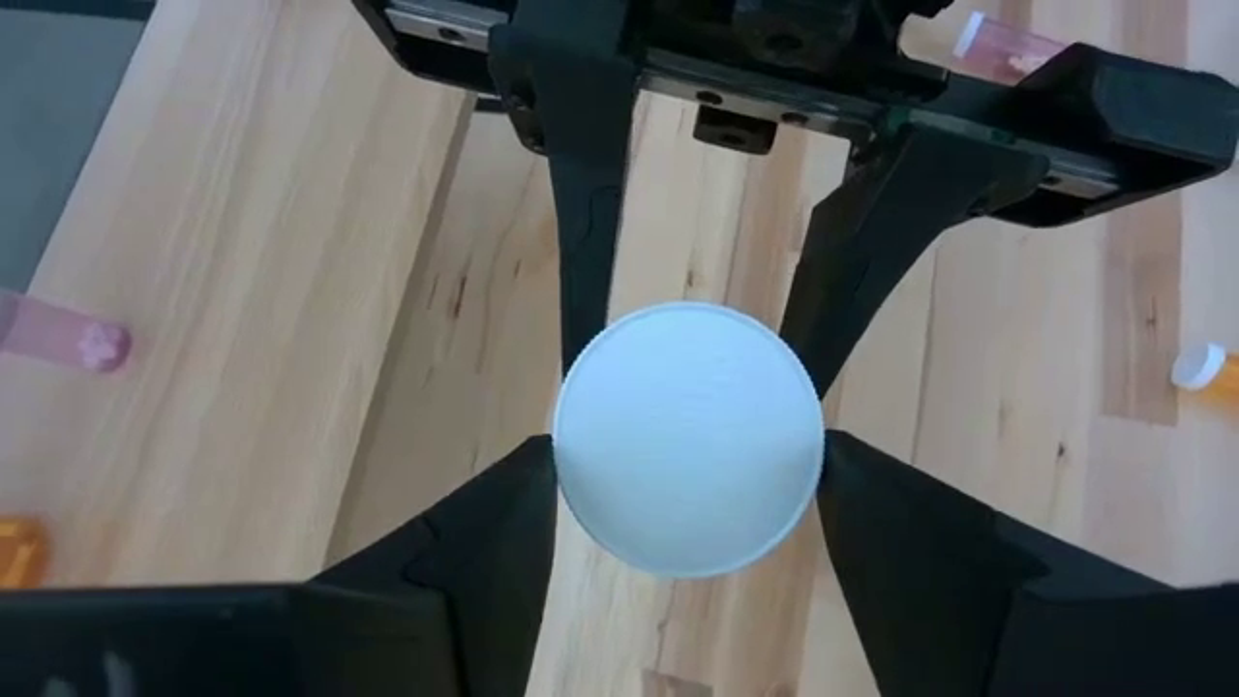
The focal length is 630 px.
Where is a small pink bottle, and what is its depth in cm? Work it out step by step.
Position in the image: (53, 335)
Edge pixels: (56, 363), (67, 310)
Span in the image = √((67 − 56)² + (363 − 310)²) = 54 px
Actual span ≈ 2.4 cm
Depth = focal length × actual span ÷ span in the image = 630 × 2.4 ÷ 54 = 28.0 cm
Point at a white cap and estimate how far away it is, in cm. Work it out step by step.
Position in the image: (690, 432)
Edge pixels: (689, 303), (689, 575)
Span in the image = 575 − 303 = 272 px
Actual span ≈ 4.4 cm
Depth = focal length × actual span ÷ span in the image = 630 × 4.4 ÷ 272 = 10.2 cm
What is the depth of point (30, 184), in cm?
162.7
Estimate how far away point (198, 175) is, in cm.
30.3
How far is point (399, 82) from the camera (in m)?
0.299
